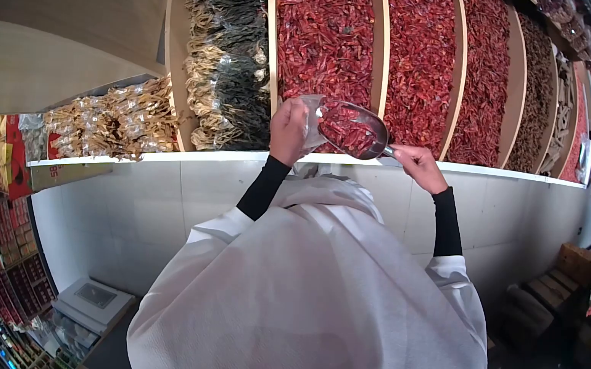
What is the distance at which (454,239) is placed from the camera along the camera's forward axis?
38.9 centimetres

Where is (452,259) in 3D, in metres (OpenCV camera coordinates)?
(0.311, 0.146, 0.372)

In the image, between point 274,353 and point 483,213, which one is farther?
point 483,213

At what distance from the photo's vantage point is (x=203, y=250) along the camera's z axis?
342 millimetres

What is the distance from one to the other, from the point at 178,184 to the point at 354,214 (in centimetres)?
146.1

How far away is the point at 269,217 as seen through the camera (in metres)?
0.394

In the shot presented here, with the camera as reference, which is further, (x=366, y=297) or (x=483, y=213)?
(x=483, y=213)

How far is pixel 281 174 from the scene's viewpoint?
42.0 centimetres

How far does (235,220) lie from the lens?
40.1 centimetres

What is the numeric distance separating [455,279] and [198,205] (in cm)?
167.1

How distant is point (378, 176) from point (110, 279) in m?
2.684

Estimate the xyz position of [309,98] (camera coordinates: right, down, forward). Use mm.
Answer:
(27, -163, 425)

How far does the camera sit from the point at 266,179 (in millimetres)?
411

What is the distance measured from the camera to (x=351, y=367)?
148 millimetres

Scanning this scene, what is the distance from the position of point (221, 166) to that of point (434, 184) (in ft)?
4.990

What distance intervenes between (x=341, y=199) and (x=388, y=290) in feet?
0.962

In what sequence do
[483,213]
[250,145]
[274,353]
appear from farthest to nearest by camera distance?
1. [483,213]
2. [250,145]
3. [274,353]

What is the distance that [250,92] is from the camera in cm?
58.9

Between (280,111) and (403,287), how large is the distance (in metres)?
0.343

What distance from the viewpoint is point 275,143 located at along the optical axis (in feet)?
1.312

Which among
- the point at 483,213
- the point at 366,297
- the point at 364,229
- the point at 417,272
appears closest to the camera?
the point at 366,297

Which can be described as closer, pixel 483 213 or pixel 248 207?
pixel 248 207

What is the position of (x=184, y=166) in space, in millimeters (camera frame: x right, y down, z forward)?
(-770, -127, 1509)
